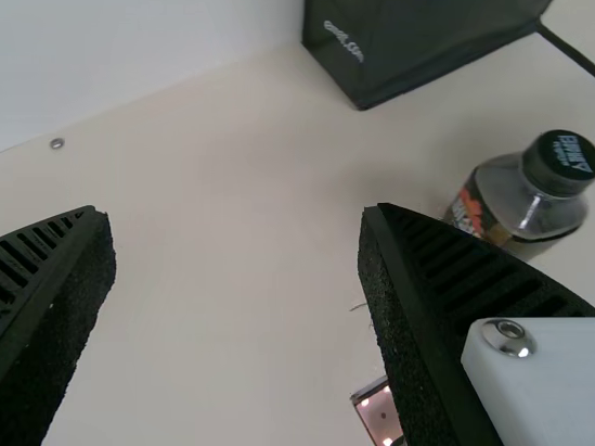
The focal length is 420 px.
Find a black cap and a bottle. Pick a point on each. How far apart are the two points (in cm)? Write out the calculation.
Black cap: pixel (561, 163), depth ~ 24.9 cm
Bottle: pixel (520, 201), depth ~ 27.2 cm
Offset in the image plane ~ 2.6 cm
Depth offset = 27.2 - 24.9 = 2.3 cm
Straight-line distance = sqrt(offset in the image plane**2 + depth offset**2) = sqrt(2.6**2 + 2.3**2) = 3.5 cm
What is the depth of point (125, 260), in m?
0.39
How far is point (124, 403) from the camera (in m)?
0.33
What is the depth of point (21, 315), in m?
0.08
